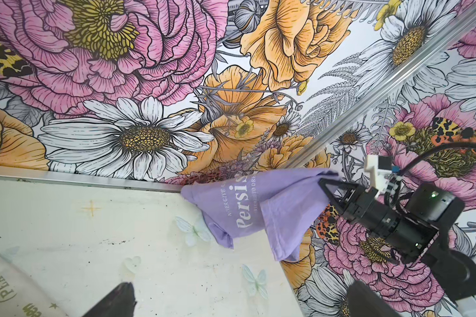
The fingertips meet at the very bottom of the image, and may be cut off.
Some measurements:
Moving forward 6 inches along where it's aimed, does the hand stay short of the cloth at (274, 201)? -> Yes
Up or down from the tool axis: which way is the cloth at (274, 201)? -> Down
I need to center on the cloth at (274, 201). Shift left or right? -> Right!
